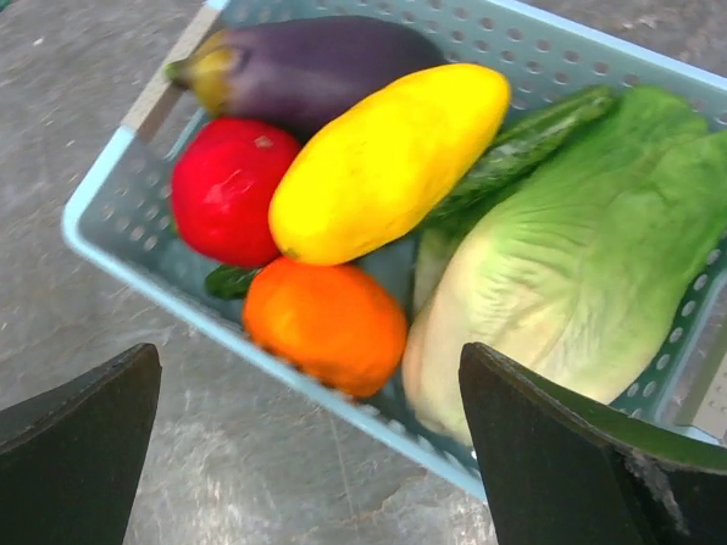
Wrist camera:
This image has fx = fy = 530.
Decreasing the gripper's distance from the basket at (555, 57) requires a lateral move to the right.
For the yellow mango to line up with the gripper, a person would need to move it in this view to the left.
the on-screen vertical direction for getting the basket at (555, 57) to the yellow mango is down
